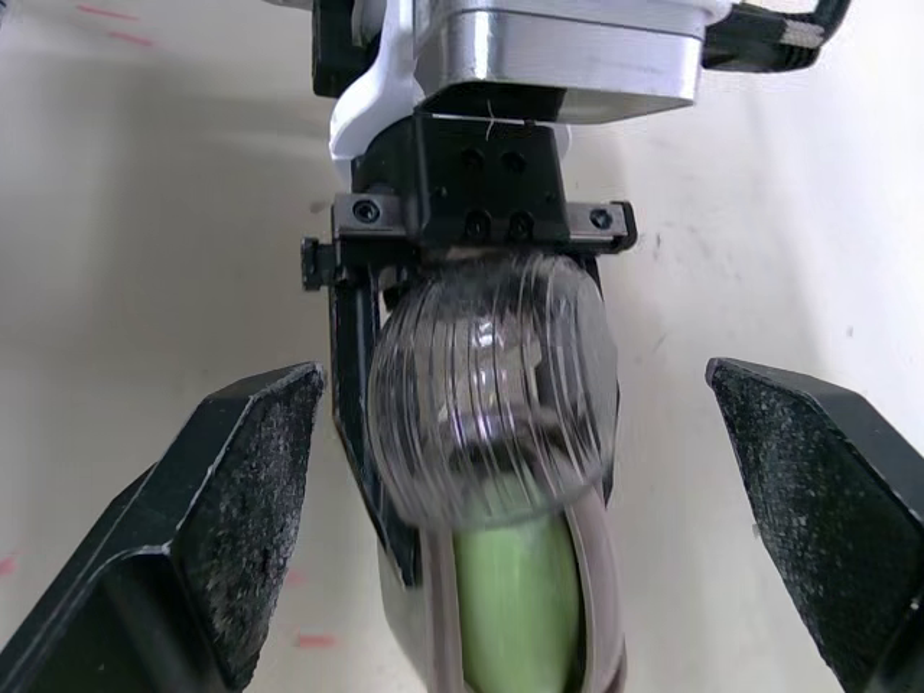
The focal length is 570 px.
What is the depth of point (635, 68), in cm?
9.0
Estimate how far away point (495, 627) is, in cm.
9.8
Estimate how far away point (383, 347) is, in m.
0.112
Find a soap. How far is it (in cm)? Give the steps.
Pixel: (514, 598)
Endpoints: (460, 611), (579, 602)
Size in pixels = √((579 − 460)² + (611 − 602)²) = 119 px
True size ≈ 2.1 cm
Depth = focal length × true size ÷ size in pixels = 570 × 2.1 ÷ 119 = 10.1 cm
